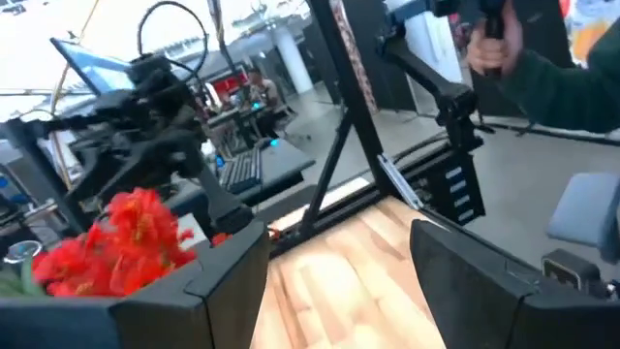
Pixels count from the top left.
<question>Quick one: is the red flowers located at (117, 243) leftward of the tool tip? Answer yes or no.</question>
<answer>yes</answer>
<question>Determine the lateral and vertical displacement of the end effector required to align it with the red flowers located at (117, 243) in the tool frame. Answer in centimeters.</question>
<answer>The sideways and vertical offset from the gripper's axis to the red flowers located at (117, 243) is 16.3 centimeters to the left and 7.7 centimeters down.</answer>
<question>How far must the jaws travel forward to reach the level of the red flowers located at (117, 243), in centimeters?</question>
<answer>In the gripper's forward direction, the gap from the tips to the red flowers located at (117, 243) measures 11.4 centimeters.</answer>
